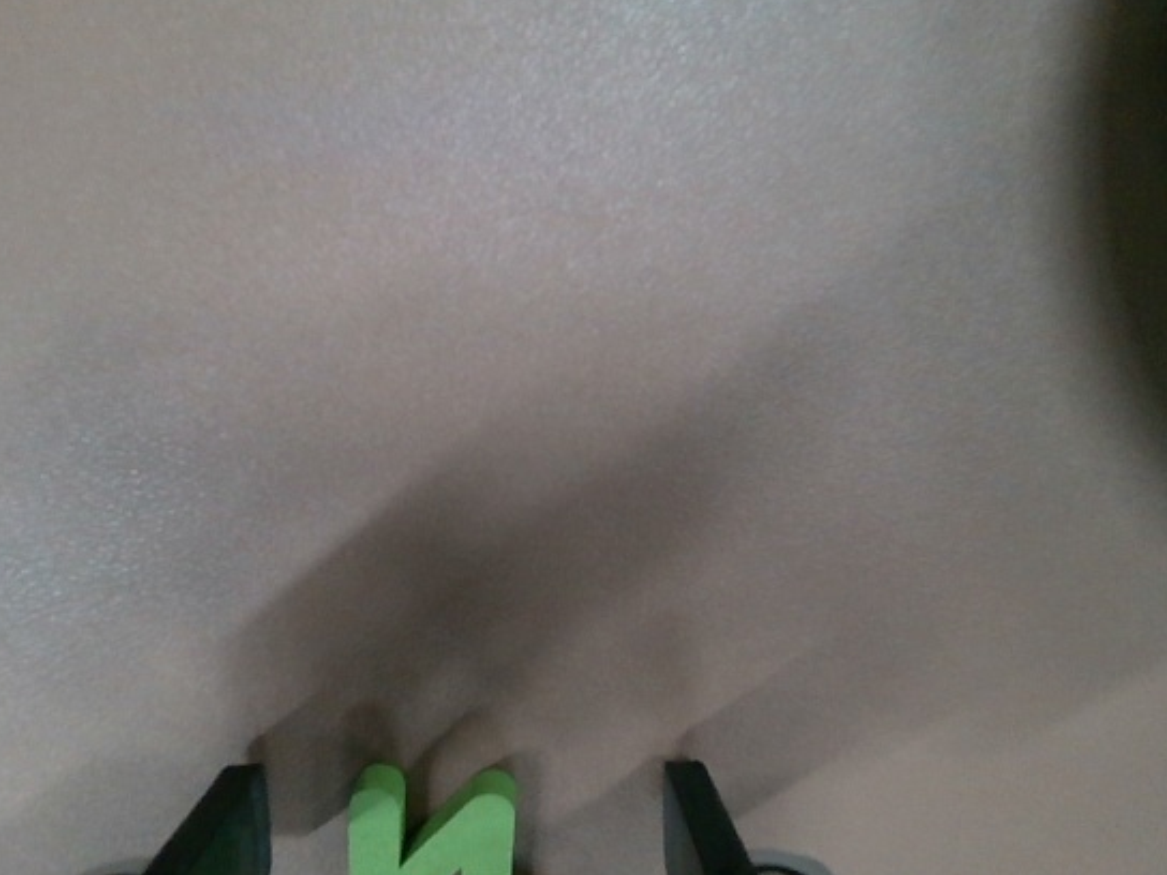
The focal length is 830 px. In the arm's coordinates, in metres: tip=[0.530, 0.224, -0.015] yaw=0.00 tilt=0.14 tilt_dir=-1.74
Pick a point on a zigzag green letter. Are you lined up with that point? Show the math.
Zigzag green letter: pixel (464, 839)
Where the gripper would land: (465, 790)
Error right in the image ≈ 0.001 m
Error up in the image ≈ 0.001 m
Image right, in the arm's axes = (cos(yaw), sin(yaw)) = (cos(0.00), sin(0.00)) = (1.000, 0.000)
Image up, in the arm's axes = (-sin(yaw), cos(yaw)) = (0.000, 1.000)
Move = error right × image right + error up × image up = 0.001 × (1.000, 0.000) + 0.001 × (0.000, 1.000) = (0.001, 0.001) m
New position = tip + move = (0.530, 0.224) + (0.001, 0.001) = (0.531, 0.225) m
Length of the move = √(0.001² + 0.001²) = 0.001 m
Lined up (within 0.02 m)? 0.001 < 0.02, so yes
